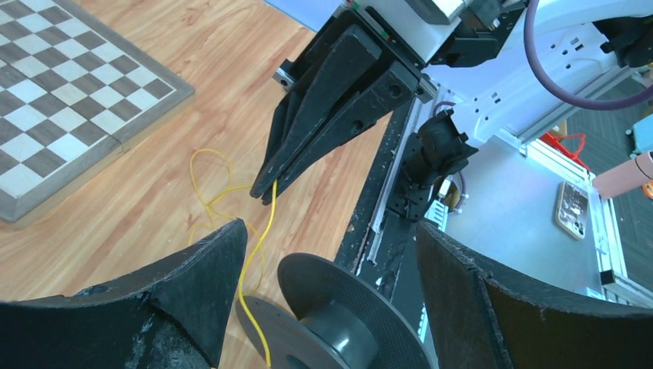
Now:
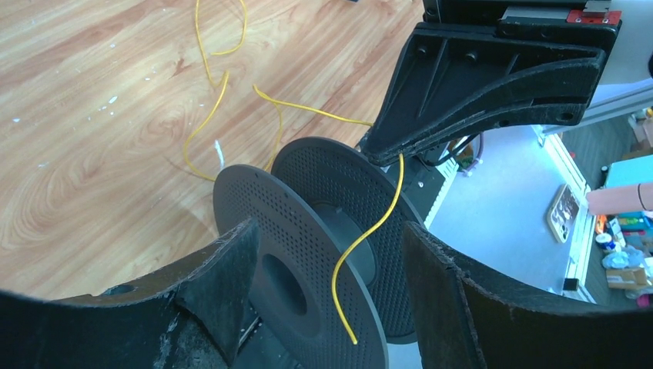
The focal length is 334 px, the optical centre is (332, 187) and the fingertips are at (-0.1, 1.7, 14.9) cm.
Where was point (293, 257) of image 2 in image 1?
[303, 355]
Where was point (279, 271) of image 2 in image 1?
[296, 364]
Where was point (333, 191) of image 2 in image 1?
[325, 289]
